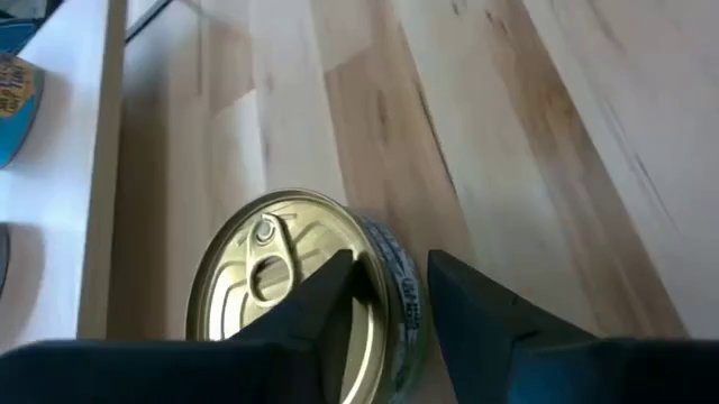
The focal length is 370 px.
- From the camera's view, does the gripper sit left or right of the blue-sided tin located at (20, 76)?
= right
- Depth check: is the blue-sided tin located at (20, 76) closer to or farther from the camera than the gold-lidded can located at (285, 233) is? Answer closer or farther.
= farther
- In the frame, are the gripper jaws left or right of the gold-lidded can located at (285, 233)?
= right
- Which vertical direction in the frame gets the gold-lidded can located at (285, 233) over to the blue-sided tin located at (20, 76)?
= up
